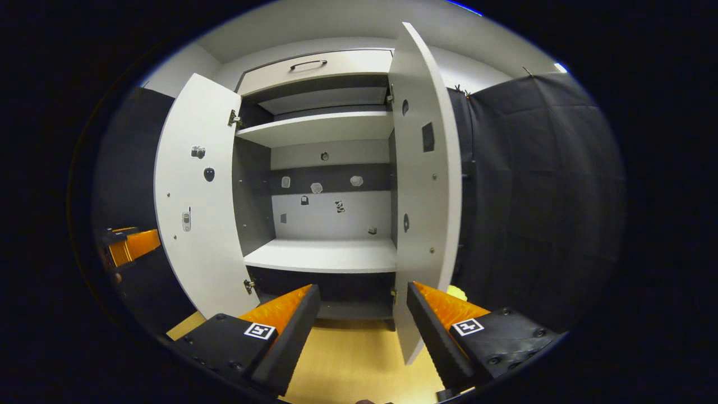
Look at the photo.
> At what distance from the camera does the shoe cabinet @ 328,255 appear? Report lengths in m.
0.561 m or so.
> From the surface at 367,310, how far is the shoe cabinet @ 328,255? Report lengths in m.
About 0.264 m, straight-line.
> Which has the larger distance to the camera, the surface at 429,182 or the surface at 242,124?
Farther: the surface at 242,124
> What's the camera's distance to the surface at 367,310? Report lengths in m.
0.528 m from the camera.
> What's the camera's distance to the surface at 317,278? Report lengths in m.
Approximately 0.744 m.
> 0.75 m: is the surface at 289,260 farther than that from the camera?
no
> Please report the distance between the lens and the surface at 418,174. Report lengths in m.
Close to 0.249 m.
> How far from the surface at 242,124 is the surface at 504,210? Report lengths in m.
I get 1.276 m.
